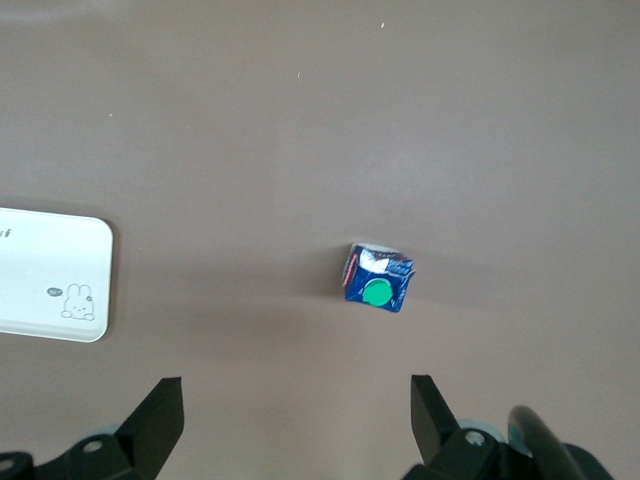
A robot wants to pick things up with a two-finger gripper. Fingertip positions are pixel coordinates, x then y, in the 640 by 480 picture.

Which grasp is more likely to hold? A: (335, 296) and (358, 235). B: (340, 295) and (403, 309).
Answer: B

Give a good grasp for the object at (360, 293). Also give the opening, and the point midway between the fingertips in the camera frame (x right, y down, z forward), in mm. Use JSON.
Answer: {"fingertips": [[344, 270], [413, 287]], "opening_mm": 87, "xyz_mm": [69, 46, 475]}

